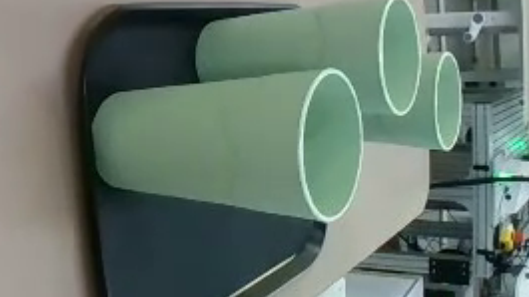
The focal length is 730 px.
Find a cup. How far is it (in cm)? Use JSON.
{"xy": [370, 40], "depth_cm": 46.9}
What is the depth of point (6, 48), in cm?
39.4
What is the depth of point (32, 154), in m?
0.417
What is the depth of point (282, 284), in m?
0.675
